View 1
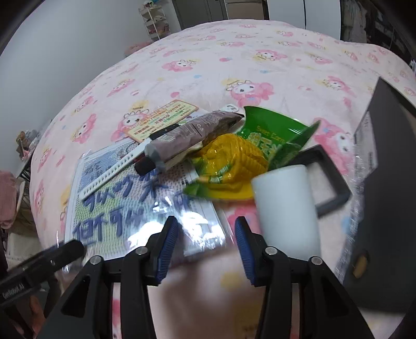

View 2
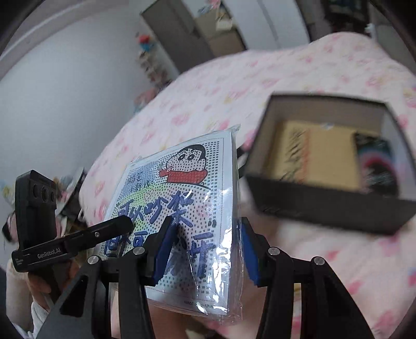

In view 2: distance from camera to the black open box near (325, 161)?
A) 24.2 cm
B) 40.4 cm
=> A
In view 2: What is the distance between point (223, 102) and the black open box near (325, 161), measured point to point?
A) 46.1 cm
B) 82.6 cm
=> A
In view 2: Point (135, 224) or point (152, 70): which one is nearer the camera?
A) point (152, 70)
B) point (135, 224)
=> B
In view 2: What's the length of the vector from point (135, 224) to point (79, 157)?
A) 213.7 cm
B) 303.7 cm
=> A
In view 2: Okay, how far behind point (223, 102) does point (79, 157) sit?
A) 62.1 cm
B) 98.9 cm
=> B
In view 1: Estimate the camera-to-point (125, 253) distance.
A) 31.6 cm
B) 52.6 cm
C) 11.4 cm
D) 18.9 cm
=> C
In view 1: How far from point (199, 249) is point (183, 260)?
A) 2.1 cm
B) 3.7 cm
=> A
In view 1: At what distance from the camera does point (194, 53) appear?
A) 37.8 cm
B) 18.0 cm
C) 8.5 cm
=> A
